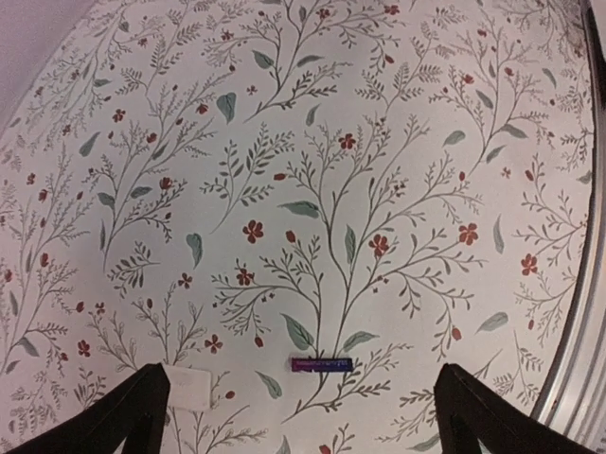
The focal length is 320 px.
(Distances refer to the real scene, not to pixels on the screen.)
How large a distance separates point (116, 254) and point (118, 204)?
0.154 ft

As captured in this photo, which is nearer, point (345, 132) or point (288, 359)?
point (288, 359)

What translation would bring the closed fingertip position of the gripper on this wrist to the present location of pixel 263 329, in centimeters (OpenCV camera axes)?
(-2.7, 2.7, 13.7)

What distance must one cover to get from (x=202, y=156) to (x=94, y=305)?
0.169 metres

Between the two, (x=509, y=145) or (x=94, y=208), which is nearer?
(x=509, y=145)

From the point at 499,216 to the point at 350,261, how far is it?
0.131 meters

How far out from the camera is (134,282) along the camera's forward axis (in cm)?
24.8

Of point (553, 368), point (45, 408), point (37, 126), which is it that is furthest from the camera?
point (37, 126)

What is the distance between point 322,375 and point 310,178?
0.497ft

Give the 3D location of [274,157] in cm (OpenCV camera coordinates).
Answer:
(-2.1, -5.3, 26.1)

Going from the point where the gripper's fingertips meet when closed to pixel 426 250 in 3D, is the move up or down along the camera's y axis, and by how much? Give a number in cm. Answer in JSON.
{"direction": "up", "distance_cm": 3.1}

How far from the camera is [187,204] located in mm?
259

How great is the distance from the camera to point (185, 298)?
241mm

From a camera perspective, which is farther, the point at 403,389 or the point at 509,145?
the point at 509,145

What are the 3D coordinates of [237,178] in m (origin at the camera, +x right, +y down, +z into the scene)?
(-0.052, -0.036, 0.260)

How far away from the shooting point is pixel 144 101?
29.2cm

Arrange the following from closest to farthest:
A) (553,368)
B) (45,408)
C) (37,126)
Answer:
(553,368) < (45,408) < (37,126)

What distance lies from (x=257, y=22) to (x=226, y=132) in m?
0.143

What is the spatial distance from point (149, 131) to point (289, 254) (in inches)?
7.16

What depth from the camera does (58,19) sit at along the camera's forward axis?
0.344 m

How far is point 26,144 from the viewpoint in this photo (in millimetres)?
305

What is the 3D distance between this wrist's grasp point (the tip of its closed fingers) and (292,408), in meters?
0.148

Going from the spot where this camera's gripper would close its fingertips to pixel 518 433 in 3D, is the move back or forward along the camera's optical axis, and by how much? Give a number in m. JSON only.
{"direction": "back", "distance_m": 0.042}

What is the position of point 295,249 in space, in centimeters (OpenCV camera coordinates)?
(-0.3, 2.0, 24.2)

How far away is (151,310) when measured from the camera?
0.241m

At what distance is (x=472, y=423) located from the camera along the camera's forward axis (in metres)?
0.068

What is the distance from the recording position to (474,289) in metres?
0.220
